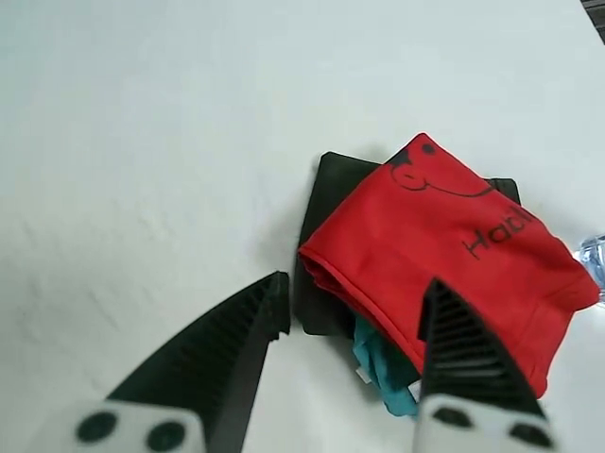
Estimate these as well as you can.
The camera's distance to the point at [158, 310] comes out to 323mm.
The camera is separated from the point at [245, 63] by 384mm.
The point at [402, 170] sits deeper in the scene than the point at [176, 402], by 221mm.
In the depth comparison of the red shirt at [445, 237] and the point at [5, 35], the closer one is the red shirt at [445, 237].
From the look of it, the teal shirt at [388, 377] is 294mm from the camera.
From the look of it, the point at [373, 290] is 266mm from the camera.
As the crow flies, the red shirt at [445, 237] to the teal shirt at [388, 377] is 105mm.
